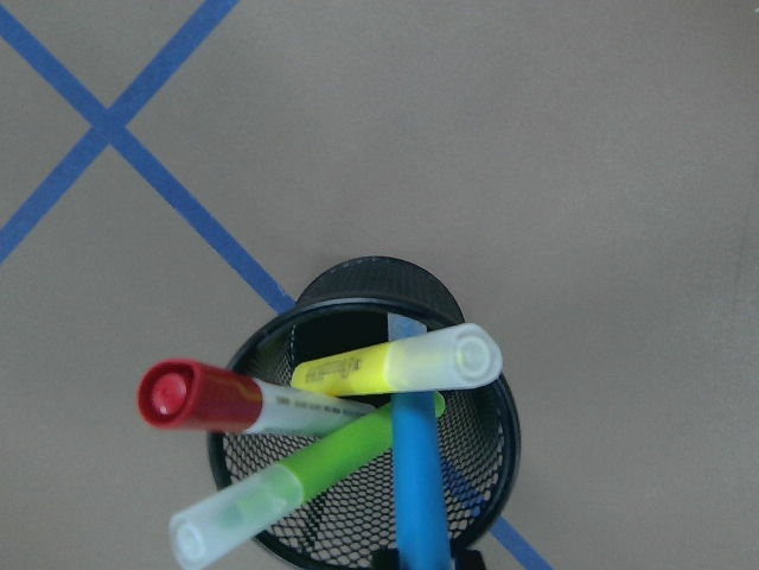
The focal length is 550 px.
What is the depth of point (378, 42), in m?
0.225
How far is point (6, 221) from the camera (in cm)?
24.6
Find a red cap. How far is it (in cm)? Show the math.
Pixel: (187, 394)
Opposite edges: (198, 429), (201, 363)
Apparent size = √((201 - 198)² + (429 - 363)²) = 66 px
True size ≈ 1.5 cm
Depth = focal length · true size / apparent size = 550 · 1.5 / 66 = 12.5 cm
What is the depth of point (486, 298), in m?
0.244
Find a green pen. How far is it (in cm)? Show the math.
Pixel: (243, 510)
Opposite edges: (274, 463), (296, 508)
Apparent size = √((296 - 274)² + (508 - 463)²) = 50 px
True size ≈ 1.4 cm
Depth = focal length · true size / apparent size = 550 · 1.4 / 50 = 15.4 cm
